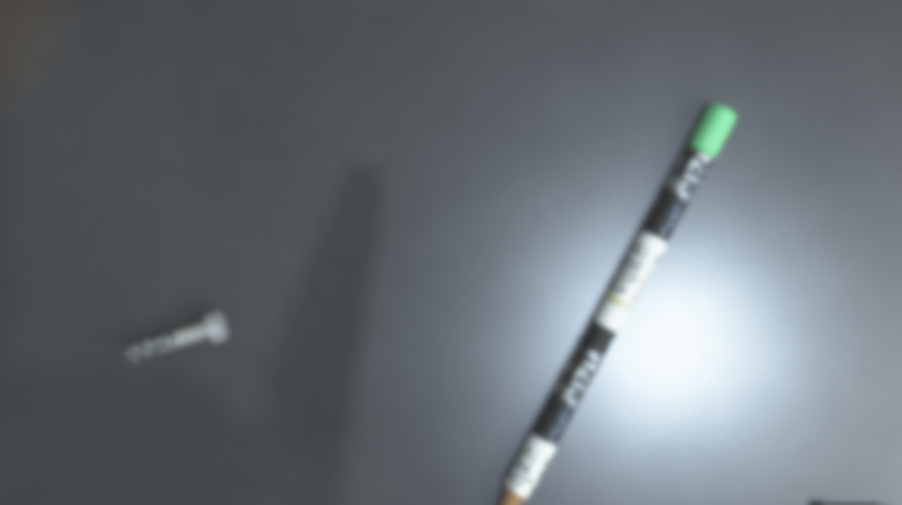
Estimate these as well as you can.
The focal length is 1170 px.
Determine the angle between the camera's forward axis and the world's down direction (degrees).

2

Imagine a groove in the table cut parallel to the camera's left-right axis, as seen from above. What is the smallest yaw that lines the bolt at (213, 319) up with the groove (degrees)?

17

